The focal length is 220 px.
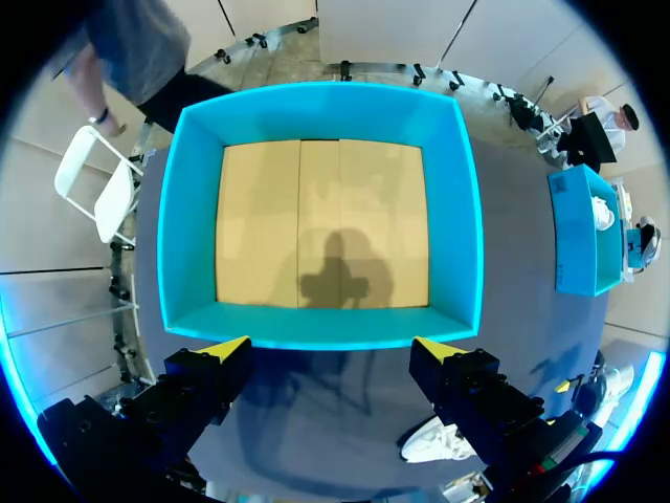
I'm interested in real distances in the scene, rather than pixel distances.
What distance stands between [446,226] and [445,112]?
0.535 ft

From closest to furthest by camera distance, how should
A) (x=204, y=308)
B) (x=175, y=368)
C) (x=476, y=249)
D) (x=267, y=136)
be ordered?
(x=175, y=368) < (x=476, y=249) < (x=204, y=308) < (x=267, y=136)

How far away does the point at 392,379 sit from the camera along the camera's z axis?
34.5 centimetres

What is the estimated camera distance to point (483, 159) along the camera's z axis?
346 millimetres

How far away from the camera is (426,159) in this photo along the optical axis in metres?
0.324

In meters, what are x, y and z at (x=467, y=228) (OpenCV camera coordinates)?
(0.158, -0.033, 0.226)

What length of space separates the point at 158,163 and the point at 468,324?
0.625 meters

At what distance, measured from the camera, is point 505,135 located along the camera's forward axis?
3.805ft

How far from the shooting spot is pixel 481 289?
0.674 feet

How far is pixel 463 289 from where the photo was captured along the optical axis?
23.5 centimetres

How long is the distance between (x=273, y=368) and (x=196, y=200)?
0.304 m

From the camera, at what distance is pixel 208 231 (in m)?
0.316

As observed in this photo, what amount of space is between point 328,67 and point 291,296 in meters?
1.611

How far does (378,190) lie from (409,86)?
1.441 metres

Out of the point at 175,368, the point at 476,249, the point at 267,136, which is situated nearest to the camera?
the point at 175,368

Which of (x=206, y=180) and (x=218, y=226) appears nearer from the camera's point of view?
(x=206, y=180)

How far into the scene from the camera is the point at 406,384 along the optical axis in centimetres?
34.6

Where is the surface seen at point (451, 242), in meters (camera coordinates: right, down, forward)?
(0.159, -0.019, 0.267)

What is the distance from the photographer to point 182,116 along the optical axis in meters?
0.205

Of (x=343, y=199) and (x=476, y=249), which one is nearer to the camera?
(x=476, y=249)

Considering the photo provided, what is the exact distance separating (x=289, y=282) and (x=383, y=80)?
5.136 ft

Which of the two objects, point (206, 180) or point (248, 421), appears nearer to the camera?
point (206, 180)

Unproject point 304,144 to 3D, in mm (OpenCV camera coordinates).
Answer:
(-49, -190, 338)
